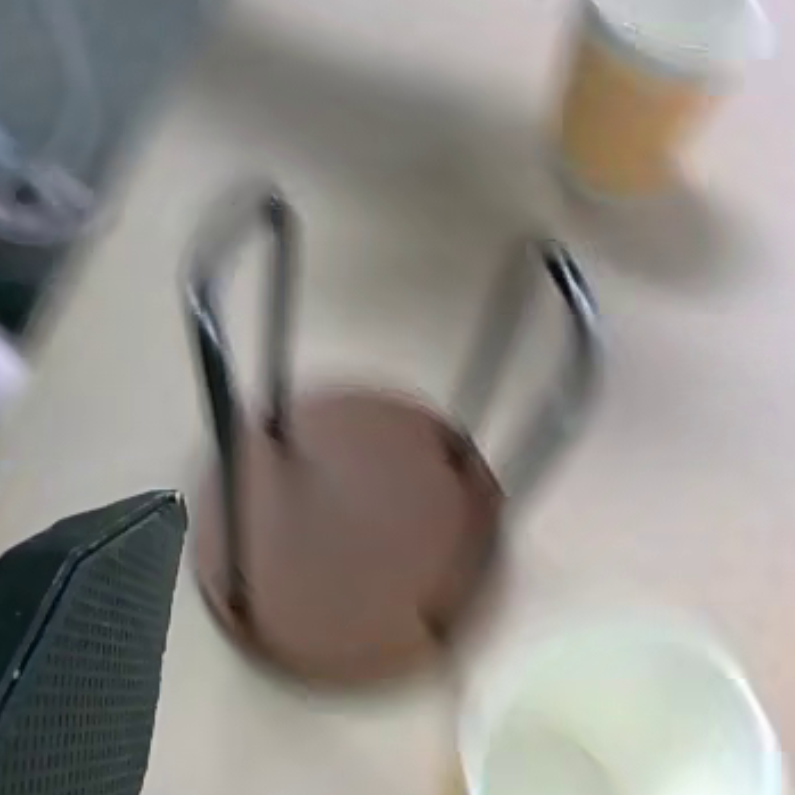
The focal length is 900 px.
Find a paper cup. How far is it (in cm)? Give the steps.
Position in the image: (673, 26)
Endpoints: (571, 60), (731, 84)
Span in the image = sqrt((731 - 571)^2 + (84 - 60)^2) = 162 px
True span ≈ 6.3 cm
Depth = focal length * true span / span in the image = 900 * 6.3 / 162 = 35.0 cm
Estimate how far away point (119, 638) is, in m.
0.083
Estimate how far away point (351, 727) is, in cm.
27.2
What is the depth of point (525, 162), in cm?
40.8
